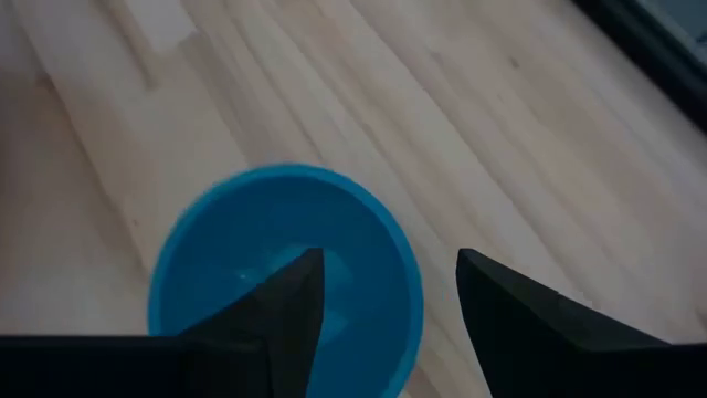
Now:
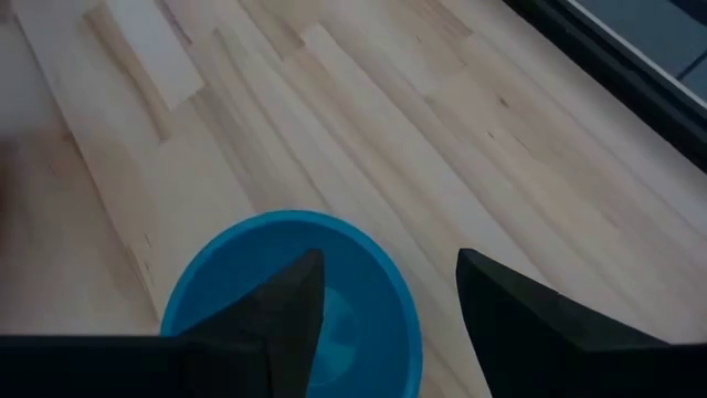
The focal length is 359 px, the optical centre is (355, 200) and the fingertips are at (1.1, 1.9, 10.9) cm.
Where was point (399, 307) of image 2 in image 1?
[402, 269]
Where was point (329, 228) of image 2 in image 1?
[330, 183]
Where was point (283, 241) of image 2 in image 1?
[279, 195]
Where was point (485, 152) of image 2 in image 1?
[491, 113]
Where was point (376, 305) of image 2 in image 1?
[376, 267]
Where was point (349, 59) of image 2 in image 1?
[354, 8]
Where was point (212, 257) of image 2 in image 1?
[204, 213]
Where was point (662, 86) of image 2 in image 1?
[679, 52]
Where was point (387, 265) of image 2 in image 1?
[389, 224]
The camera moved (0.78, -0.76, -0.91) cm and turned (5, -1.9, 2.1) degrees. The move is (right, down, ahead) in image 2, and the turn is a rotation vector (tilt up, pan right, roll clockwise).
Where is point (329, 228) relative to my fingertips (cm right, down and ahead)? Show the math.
Same point in image 1: (330, 183)
Lens distortion: small
With the camera's turn undone = (330, 183) rotated by (-5, 1.9, -2.1) degrees = (342, 215)
Disparity in x = 342 - 329 = 13 px
Pixels from centre = 342 - 355 = -13 px
Depth = (focal length * move right - pixels from centre * move ahead) / disparity = (359 * 0.78 - (-13) * (-0.91)) / 13 = (280.02 - 11.83) / 13 = 268.19 / 13 = 20.6 cm
Right of the camera = (x - centre x) * depth / focal length = (329 - 355) * 20.6 / 359 = -1.5 cm
Down from the camera = (y - centre y) * depth / focal length = (228 - 200) * 20.6 / 359 = 1.6 cm
Offset = (right, down, depth) - fingertips = (-1.5, 1.6, 20.6) - (1.1, 1.9, 10.9) = (-2.6, -0.3, 9.7) cm
Between the fingers? no
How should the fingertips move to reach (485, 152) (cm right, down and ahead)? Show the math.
Same point in image 1: (491, 113)
Lens distortion: small
With the camera's turn undone = (491, 113) rotated by (-5, 1.9, -2.1) degrees = (500, 140)
Disparity in x = 500 - 485 = 15 px
Pixels from centre = 500 - 355 = 145 px
Depth = (focal length * move right - pixels from centre * move ahead) / disparity = (359 * 0.78 - 145 * (-0.91)) / 15 = (280.02 - (-131.95)) / 15 = 411.97 / 15 = 27.5 cm
Right of the camera = (x - centre x) * depth / focal length = (485 - 355) * 27.5 / 359 = 10.0 cm
Down from the camera = (y - centre y) * depth / focal length = (152 - 200) * 27.5 / 359 = -3.7 cm
Offset = (right, down, depth) - fingertips = (10.0, -3.7, 27.5) - (1.1, 1.9, 10.9) = (8.9, -5.6, 16.6) cm
Between the fingers? no
